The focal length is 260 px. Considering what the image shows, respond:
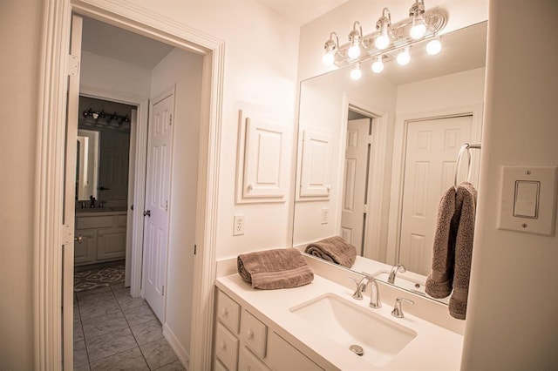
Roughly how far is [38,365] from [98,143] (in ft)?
11.0

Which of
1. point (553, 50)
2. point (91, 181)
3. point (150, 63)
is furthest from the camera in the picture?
point (91, 181)

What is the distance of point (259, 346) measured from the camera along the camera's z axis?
112 centimetres

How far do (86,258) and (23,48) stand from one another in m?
3.23

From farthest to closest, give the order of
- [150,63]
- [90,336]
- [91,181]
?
1. [91,181]
2. [150,63]
3. [90,336]

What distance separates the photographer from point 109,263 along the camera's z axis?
360 centimetres

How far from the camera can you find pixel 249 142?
1533 millimetres

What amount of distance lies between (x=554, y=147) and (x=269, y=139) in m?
1.30

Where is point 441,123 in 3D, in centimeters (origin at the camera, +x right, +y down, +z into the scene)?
(73, -28, 116)

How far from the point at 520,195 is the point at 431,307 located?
0.78 meters

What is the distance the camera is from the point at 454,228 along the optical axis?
859 mm

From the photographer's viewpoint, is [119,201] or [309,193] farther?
[119,201]

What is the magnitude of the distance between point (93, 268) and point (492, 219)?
4.25 metres

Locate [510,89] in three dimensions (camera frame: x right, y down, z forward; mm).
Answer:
(492, -205, 551)

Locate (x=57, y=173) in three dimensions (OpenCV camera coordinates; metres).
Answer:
(-0.88, -0.05, 1.03)

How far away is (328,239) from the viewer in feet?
5.41

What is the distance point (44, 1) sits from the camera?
0.97 meters

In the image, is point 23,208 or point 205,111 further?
point 205,111

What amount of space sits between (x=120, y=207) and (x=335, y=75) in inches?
143

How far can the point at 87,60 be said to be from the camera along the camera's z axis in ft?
7.82

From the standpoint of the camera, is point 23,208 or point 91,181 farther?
point 91,181

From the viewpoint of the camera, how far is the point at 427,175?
3.96 ft

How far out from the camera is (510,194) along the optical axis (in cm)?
56
